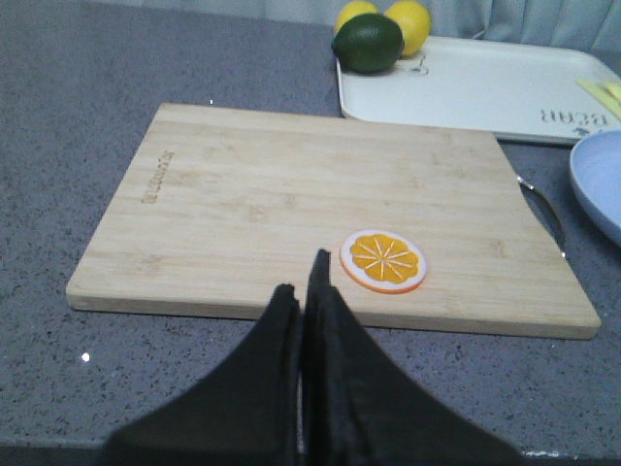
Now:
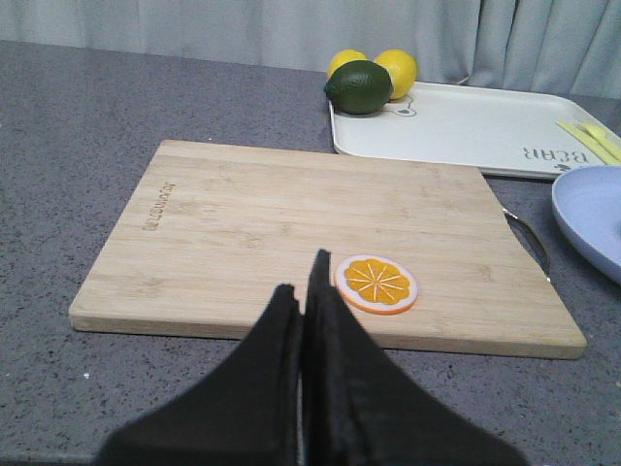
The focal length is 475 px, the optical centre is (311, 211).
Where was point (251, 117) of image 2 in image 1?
[254, 77]
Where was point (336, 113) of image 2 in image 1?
[343, 72]
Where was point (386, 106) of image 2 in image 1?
[397, 63]
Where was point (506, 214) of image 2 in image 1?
[520, 183]
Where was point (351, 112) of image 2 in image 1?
[360, 71]
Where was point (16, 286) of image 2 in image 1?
[13, 263]
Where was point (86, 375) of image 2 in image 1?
[85, 356]
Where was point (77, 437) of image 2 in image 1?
[76, 421]
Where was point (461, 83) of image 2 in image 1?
[477, 36]
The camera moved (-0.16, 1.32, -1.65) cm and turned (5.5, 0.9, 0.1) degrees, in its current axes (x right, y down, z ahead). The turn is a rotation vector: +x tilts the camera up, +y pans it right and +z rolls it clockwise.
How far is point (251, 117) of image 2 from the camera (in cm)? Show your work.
In image 1: (254, 77)
Lens distortion: small
Corrected for the turn = (254, 77) rotated by (-5.5, -0.9, -0.1) degrees = (248, 125)
Shift in y = 125 - 117 = 8 px, too small to triangulate
Depth ≈ 59.6 cm
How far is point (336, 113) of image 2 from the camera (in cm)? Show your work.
In image 1: (343, 72)
Lens distortion: small
Corrected for the turn = (343, 72) rotated by (-5.5, -0.9, -0.1) degrees = (335, 120)
Shift in y = 120 - 113 = 7 px, too small to triangulate
Depth ≈ 63.1 cm
